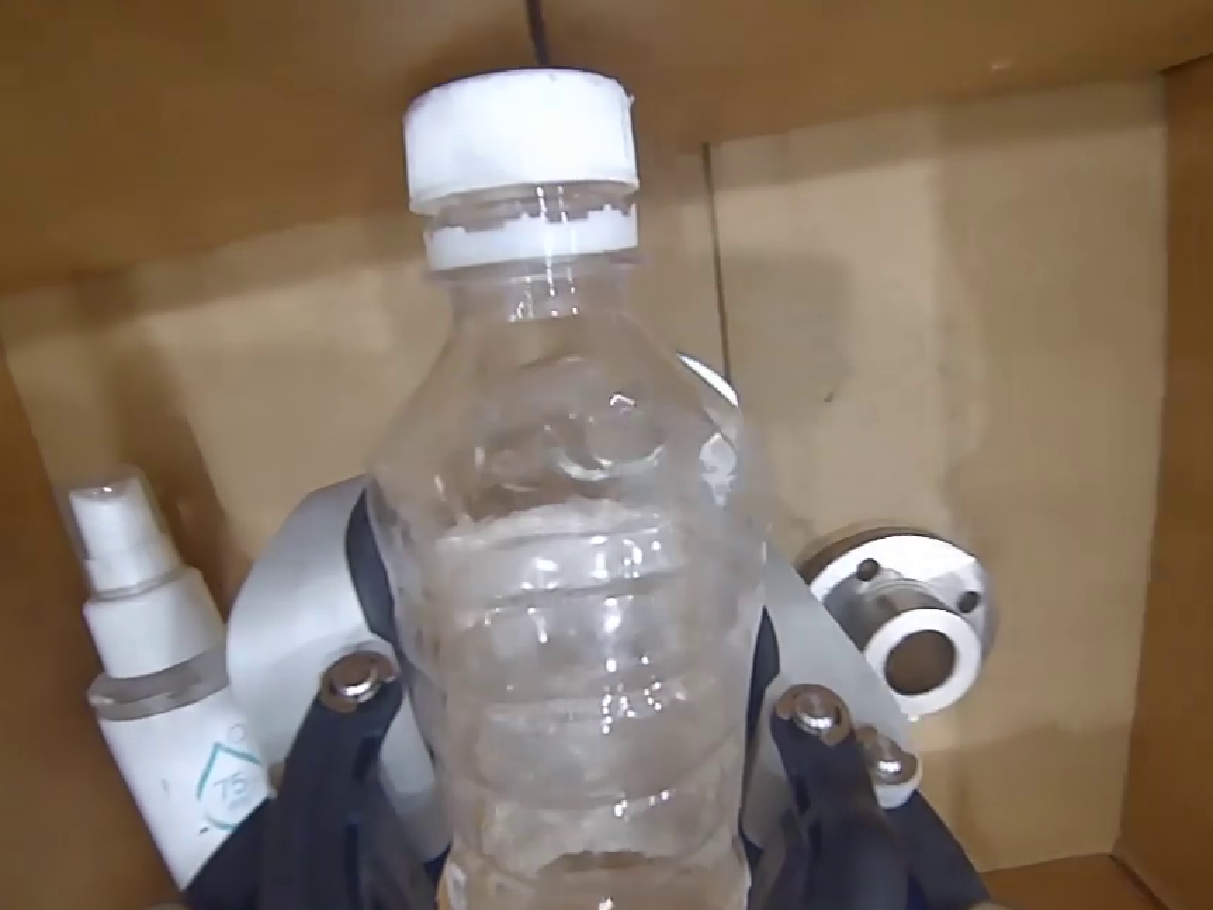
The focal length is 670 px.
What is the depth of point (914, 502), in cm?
17.9
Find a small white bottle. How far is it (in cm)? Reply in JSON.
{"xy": [174, 730], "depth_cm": 15.2}
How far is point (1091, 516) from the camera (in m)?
0.18
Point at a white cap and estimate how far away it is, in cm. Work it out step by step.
Pixel: (524, 127)
Edge pixels: (406, 149), (630, 122)
Size in pixels = sqrt((630 - 406)^2 + (149 - 122)^2) = 226 px
Physical size ≈ 3.1 cm
Depth = focal length * physical size / size in pixels = 670 * 3.1 / 226 = 9.2 cm
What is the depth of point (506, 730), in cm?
8.9
